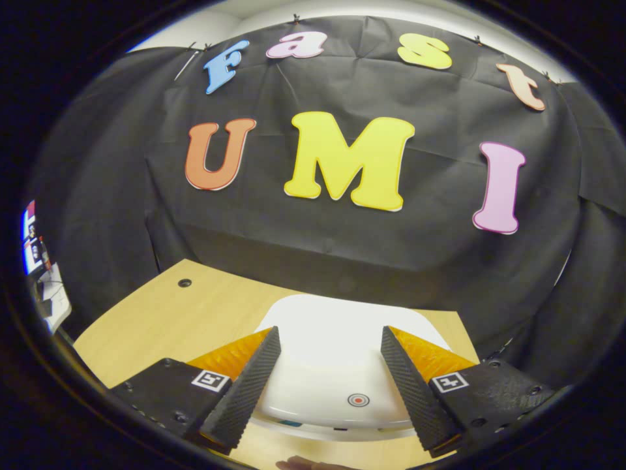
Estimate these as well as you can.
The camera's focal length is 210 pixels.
the surface at [440, 235] distance to camera	52.1 centimetres
estimated depth of the surface at [441, 307]	59.6 centimetres
the surface at [388, 238] camera distance	58.6 centimetres
distance camera to the surface at [376, 98]	46.4 centimetres
the surface at [482, 292] distance from viewpoint	51.7 centimetres
dist the surface at [440, 235] to the surface at [331, 126]	48.2 centimetres
depth reading for the surface at [331, 126]	53.0 centimetres
